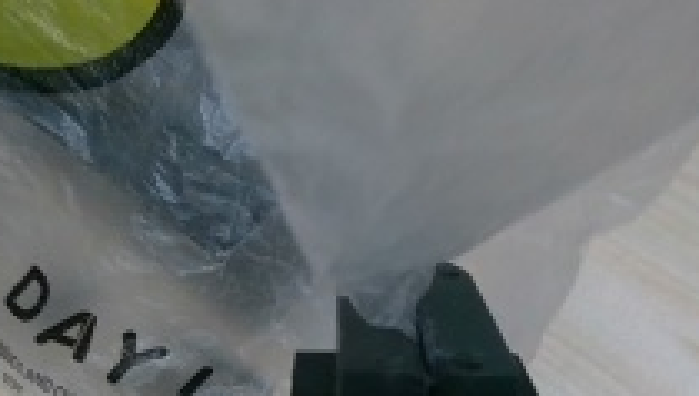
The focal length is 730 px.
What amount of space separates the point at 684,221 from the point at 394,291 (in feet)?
0.49

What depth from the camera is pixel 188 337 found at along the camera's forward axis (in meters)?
0.17

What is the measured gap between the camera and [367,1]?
0.640 feet

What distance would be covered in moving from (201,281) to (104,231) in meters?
0.03

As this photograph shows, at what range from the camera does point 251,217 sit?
0.567ft

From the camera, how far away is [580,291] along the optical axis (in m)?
0.21

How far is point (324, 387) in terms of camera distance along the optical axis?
3.45 inches

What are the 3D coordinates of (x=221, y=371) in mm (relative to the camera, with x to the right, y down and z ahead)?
(-31, 42, 171)

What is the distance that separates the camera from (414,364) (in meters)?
0.08

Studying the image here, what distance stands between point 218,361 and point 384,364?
0.10 metres

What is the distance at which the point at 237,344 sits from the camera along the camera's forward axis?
0.17 meters

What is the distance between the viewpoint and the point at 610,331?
0.680 feet

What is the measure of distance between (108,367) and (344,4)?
4.33 inches

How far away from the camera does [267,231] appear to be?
0.566ft

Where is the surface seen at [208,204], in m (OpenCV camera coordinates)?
(-0.034, 0.002, 0.173)

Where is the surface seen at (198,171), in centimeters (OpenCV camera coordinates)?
(-3.6, -0.6, 17.4)
